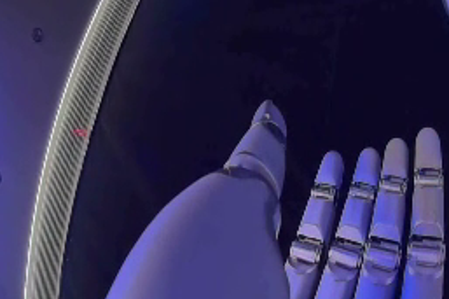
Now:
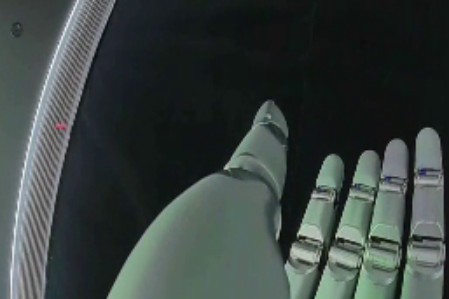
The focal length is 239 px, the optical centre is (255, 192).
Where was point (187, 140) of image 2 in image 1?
[207, 160]
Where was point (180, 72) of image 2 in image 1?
[201, 89]
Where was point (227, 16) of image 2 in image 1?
[249, 34]
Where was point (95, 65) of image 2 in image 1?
[114, 74]
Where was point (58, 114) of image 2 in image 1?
[77, 121]
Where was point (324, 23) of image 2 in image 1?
[346, 47]
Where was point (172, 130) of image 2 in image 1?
[192, 147]
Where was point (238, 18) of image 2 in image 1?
[260, 37]
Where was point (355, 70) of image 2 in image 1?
[377, 99]
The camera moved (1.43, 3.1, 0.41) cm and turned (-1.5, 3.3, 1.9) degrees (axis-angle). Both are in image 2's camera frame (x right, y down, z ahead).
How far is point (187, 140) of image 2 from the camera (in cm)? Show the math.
In image 1: (207, 160)
Lens distortion: too large to triangulate
Depth ≈ 64.7 cm
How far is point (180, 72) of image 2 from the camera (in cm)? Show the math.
In image 1: (201, 89)
Lens distortion: too large to triangulate
Depth ≈ 73.0 cm
